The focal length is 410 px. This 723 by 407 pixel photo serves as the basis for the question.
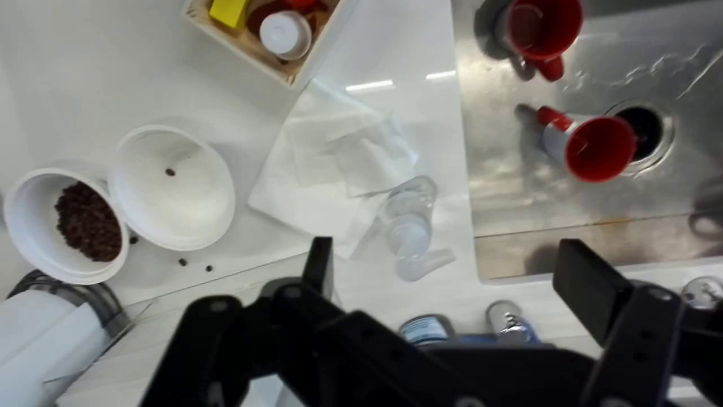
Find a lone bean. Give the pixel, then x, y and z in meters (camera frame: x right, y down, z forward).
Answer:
(169, 171), at (-0.253, -0.045, 0.539)

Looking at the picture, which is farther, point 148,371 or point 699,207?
point 699,207

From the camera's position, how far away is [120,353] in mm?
532

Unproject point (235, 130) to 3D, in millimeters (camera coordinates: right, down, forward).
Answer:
(-160, -94, 514)

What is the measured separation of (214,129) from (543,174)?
1.505 feet

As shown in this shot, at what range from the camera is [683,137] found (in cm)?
58.4

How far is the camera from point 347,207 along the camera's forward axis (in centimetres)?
51.8

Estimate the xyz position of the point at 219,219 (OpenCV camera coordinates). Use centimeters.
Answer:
(-18.8, 1.7, 53.9)

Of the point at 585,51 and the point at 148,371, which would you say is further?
the point at 585,51

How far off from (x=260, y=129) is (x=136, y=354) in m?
0.317

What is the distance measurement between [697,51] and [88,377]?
34.28 inches

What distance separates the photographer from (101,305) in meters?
0.598

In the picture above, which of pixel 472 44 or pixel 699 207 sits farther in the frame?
pixel 699 207

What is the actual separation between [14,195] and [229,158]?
25.8 centimetres

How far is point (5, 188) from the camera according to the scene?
0.573 metres

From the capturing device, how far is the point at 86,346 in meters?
0.549

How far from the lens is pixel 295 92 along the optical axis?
490 mm

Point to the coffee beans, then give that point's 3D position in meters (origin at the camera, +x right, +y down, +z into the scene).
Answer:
[89, 223], at (-0.363, 0.023, 0.548)

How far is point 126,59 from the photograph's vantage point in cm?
49.6

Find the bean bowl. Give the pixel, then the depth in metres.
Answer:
(35,215), 0.542 metres
